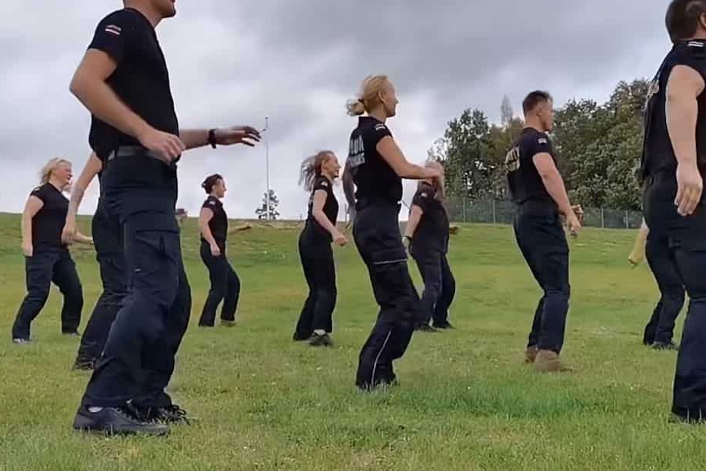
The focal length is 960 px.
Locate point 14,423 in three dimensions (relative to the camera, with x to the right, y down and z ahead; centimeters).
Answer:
(-176, 98, 502)

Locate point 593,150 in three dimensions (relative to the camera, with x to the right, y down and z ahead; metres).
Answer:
(17.39, -6.17, 68.78)

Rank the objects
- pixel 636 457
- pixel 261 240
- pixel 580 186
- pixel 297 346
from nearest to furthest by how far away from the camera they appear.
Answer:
pixel 636 457
pixel 297 346
pixel 261 240
pixel 580 186

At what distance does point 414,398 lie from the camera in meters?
5.58

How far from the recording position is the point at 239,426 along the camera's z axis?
16.0 ft

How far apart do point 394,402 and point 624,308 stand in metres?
12.8

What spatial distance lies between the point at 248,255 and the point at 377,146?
96.3 ft

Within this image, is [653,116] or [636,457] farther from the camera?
[653,116]

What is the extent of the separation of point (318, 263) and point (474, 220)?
169ft

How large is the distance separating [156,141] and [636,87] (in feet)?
233

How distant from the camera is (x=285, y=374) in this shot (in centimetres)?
743

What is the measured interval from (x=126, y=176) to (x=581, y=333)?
8960mm

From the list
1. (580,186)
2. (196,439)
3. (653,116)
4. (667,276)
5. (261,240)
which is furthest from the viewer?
(580,186)

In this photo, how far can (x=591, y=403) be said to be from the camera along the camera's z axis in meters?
5.35

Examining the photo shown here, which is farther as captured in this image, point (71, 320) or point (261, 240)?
point (261, 240)

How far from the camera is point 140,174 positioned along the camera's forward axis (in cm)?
476

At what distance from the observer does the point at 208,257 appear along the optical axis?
513 inches

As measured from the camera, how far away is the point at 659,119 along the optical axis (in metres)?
5.39

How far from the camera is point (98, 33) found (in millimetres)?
4705

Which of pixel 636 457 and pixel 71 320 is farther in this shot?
pixel 71 320

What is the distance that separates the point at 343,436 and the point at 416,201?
25.9 ft

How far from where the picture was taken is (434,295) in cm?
1122

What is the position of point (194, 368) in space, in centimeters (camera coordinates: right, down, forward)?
(-130, 110, 792)
